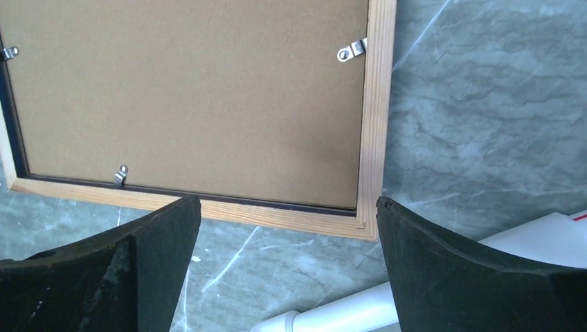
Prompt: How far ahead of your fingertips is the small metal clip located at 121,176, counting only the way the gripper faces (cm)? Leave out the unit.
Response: 7.1

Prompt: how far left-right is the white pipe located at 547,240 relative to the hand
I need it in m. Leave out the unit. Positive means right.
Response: 0.142

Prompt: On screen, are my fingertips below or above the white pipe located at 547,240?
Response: above

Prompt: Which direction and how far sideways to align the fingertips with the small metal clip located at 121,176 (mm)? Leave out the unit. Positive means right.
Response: -143

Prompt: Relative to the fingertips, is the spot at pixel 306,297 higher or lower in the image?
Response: lower

